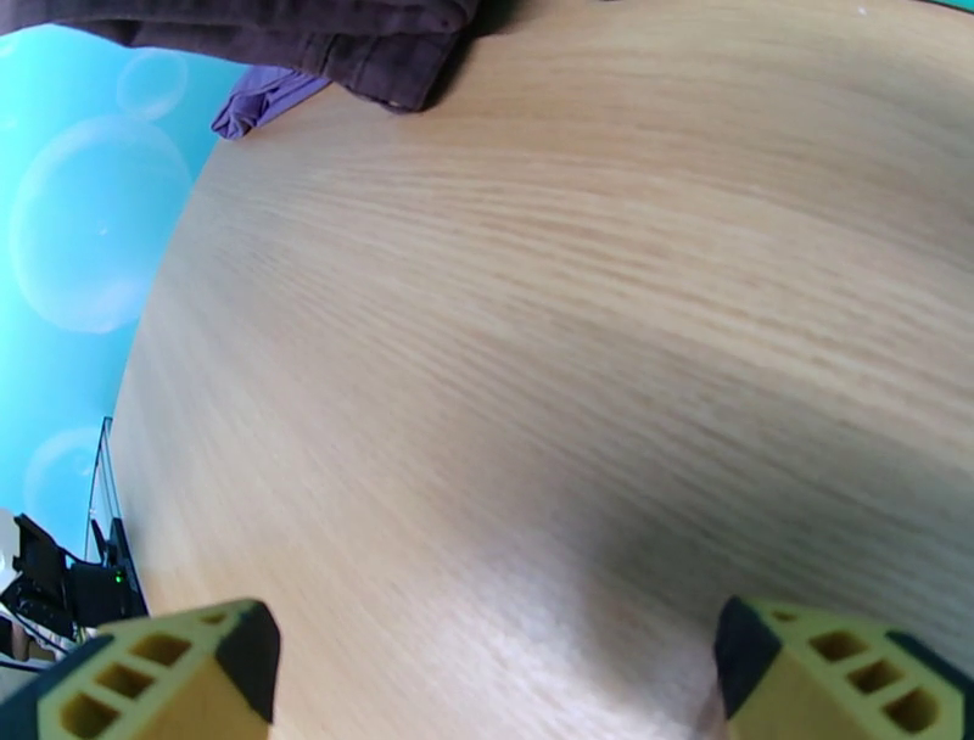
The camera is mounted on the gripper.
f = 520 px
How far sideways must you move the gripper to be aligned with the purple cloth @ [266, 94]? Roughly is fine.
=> 8 inches to the left.
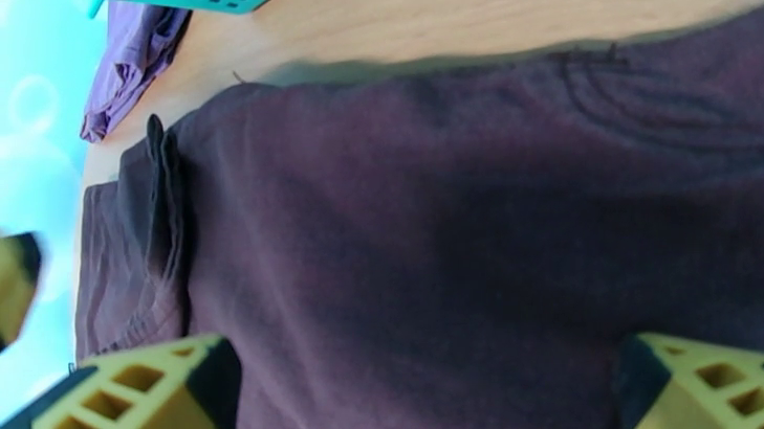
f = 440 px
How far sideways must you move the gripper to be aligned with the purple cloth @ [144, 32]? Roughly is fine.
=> 9 inches to the left.
